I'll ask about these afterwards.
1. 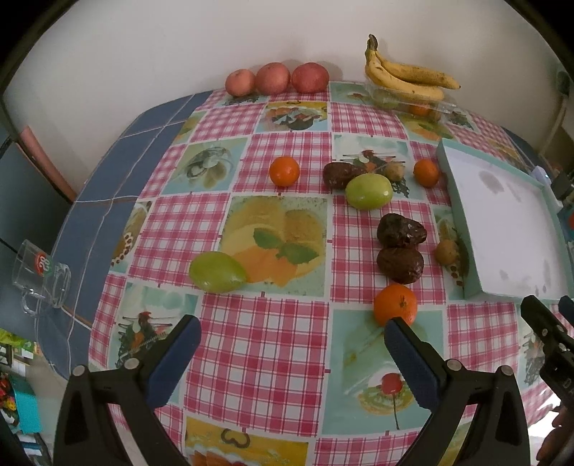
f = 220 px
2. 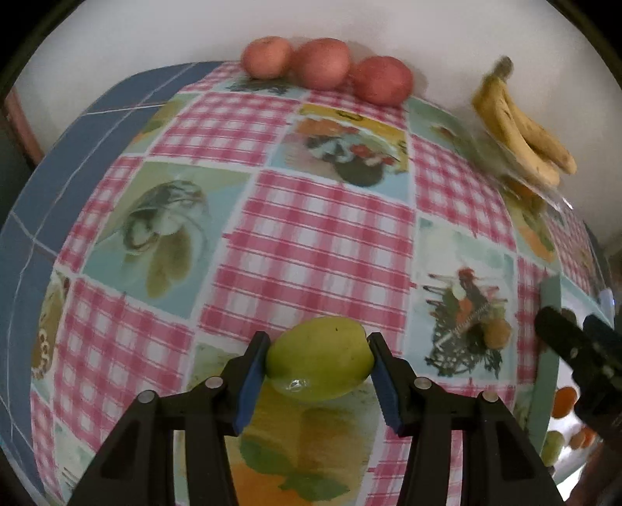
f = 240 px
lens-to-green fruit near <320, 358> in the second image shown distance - 9.1 cm
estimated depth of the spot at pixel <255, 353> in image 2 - 9.4 cm
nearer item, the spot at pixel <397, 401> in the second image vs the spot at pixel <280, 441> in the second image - The spot at pixel <397, 401> in the second image
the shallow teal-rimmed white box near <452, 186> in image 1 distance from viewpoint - 20.9 cm
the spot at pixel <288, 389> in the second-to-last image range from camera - 15.8 cm
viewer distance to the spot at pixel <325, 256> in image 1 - 21.3 cm
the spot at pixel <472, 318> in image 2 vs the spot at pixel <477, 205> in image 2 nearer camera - The spot at pixel <472, 318> in image 2
